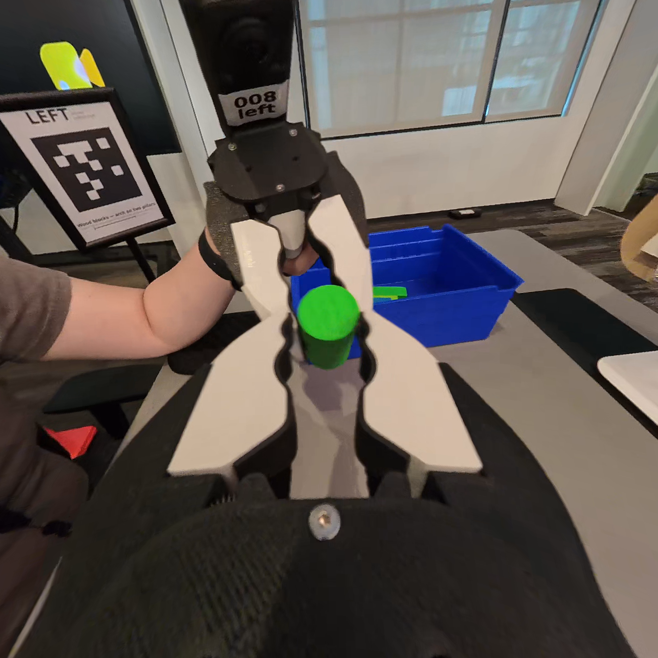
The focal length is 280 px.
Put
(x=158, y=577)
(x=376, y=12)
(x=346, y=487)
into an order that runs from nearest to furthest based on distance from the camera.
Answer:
(x=158, y=577)
(x=346, y=487)
(x=376, y=12)

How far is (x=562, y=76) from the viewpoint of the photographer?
2321 millimetres

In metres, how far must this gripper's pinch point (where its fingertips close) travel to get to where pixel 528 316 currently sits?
0.432

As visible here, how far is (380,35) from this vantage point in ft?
6.836

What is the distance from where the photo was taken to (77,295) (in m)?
0.340

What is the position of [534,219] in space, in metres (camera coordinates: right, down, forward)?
(1.956, -1.040, 2.623)

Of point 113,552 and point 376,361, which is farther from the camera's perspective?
point 376,361

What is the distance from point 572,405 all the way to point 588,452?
0.188ft

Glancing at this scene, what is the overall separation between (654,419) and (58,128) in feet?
3.615

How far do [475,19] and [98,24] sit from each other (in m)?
2.571

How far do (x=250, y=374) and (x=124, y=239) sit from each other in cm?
89.8

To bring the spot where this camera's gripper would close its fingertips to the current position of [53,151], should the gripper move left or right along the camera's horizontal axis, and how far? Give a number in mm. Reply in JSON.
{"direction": "left", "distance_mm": 596}

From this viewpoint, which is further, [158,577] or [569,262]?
[569,262]

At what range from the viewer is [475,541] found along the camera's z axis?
1.87 inches

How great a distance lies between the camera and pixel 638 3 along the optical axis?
78.69 inches

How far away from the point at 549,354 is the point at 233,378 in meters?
0.437

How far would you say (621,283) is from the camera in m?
1.703

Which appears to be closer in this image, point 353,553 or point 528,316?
point 353,553

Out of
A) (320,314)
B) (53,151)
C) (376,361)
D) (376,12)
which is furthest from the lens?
(376,12)

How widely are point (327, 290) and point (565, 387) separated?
35.5 cm

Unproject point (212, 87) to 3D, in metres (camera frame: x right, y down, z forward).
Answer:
(-0.058, -0.121, 0.138)

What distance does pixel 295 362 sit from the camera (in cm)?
40.7

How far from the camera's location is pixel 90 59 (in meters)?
0.938

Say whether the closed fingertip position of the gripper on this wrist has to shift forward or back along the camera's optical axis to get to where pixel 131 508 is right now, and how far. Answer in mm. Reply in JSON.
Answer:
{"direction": "back", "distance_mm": 89}

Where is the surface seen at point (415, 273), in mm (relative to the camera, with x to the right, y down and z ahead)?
(169, -108, 539)

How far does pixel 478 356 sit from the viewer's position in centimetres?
38.4

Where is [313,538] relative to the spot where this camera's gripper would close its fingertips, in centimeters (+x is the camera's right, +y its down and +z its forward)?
(-0.1, 4.4, -9.7)
